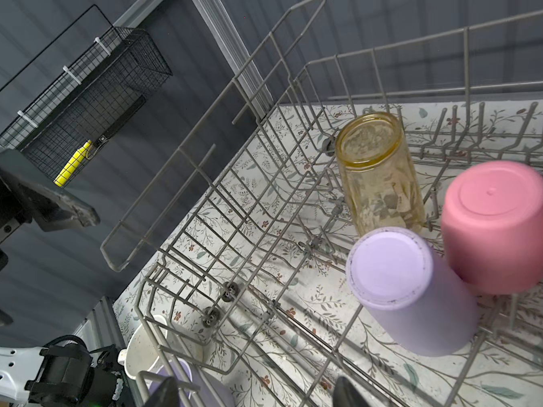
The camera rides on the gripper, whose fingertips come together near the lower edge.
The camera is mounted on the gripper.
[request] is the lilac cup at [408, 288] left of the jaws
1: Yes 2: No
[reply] 2
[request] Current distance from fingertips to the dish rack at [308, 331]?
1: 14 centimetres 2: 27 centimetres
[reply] 2
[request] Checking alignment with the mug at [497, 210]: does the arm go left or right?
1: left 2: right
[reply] 2
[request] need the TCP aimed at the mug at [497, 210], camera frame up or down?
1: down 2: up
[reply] 2
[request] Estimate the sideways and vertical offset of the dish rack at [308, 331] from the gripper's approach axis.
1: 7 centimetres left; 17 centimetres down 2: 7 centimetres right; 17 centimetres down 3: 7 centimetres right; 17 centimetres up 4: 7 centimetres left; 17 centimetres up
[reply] 2
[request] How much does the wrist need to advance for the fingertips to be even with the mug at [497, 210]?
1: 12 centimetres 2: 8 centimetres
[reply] 1
